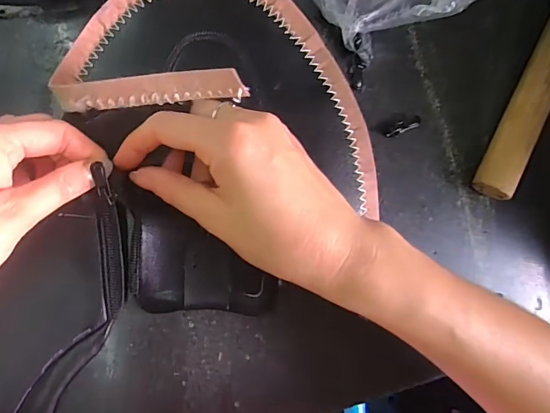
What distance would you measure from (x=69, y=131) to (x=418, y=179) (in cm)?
24.1

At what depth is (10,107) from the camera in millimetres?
232

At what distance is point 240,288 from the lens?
26.2cm

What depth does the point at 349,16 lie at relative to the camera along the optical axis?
270 millimetres

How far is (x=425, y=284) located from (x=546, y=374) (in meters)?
0.07

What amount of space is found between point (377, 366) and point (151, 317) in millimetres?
166

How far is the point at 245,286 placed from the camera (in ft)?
0.86

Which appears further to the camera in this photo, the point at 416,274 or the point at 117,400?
the point at 117,400

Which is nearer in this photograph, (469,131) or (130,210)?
(130,210)

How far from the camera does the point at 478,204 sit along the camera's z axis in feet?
1.06

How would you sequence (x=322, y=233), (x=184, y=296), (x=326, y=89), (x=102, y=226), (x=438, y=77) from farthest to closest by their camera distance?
(x=438, y=77)
(x=326, y=89)
(x=184, y=296)
(x=102, y=226)
(x=322, y=233)

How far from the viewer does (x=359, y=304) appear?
20.4cm

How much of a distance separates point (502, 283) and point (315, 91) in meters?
0.20

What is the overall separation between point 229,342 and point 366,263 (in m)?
0.12

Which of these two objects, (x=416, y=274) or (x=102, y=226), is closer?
(x=416, y=274)

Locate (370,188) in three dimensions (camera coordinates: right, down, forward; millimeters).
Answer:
(64, -14, 290)

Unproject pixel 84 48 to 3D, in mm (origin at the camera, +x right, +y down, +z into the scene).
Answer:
(-120, -100, 235)

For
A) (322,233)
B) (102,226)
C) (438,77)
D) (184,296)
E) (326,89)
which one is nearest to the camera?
(322,233)

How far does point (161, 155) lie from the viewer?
0.23 meters

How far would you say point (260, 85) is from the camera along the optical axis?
26.7 centimetres

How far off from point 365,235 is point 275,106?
0.364ft

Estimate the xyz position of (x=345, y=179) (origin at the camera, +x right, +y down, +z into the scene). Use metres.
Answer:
(0.046, -0.019, 0.283)

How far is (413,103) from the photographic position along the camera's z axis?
1.020 ft
